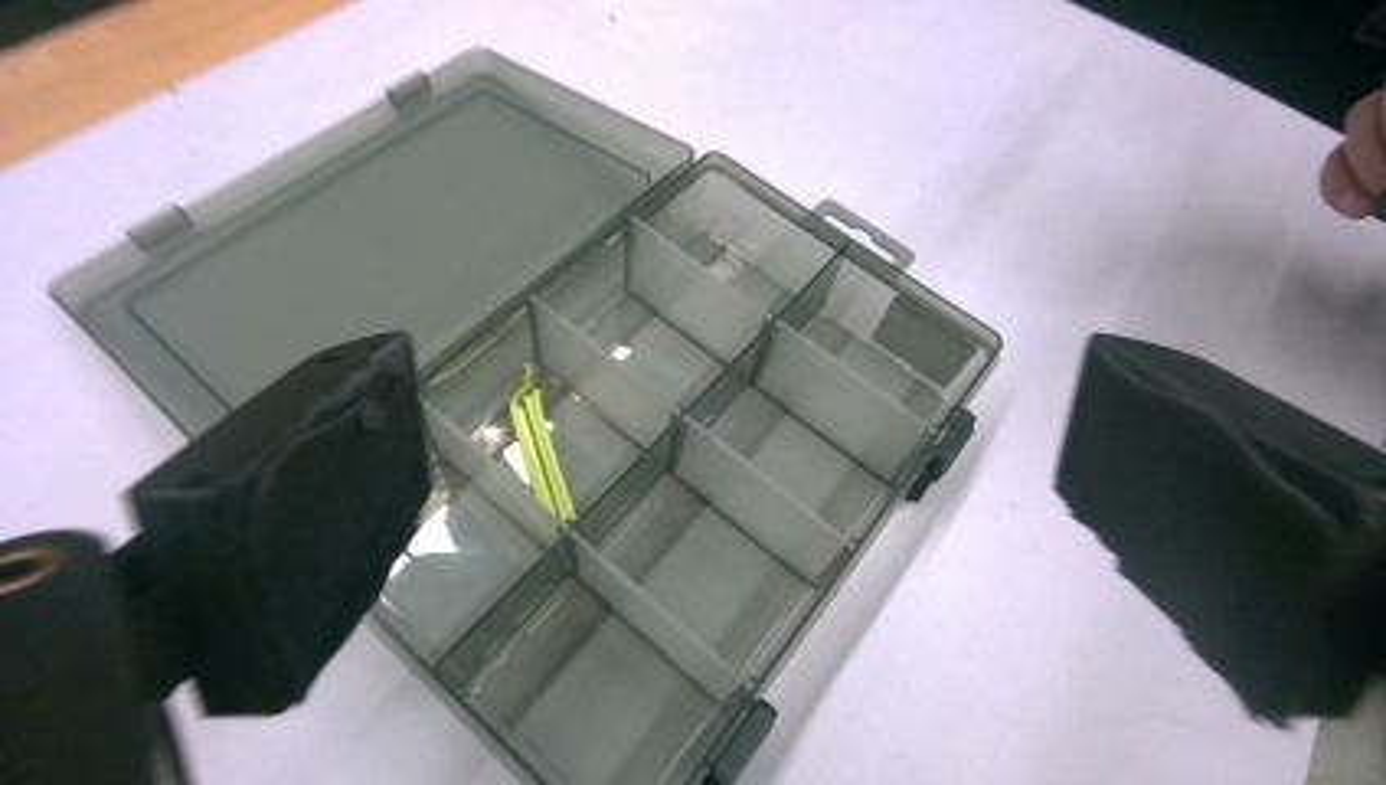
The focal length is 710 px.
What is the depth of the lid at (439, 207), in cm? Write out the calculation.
True size: about 20.0 cm
Edge pixels: (132, 375), (611, 114)
Size in pixels = sqrt((611 - 132)^2 + (375 - 114)^2) = 545 px
Depth = focal length * true size / size in pixels = 710 * 20.0 / 545 = 26.1 cm
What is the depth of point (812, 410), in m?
0.252
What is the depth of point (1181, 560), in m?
0.073
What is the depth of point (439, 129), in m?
0.309
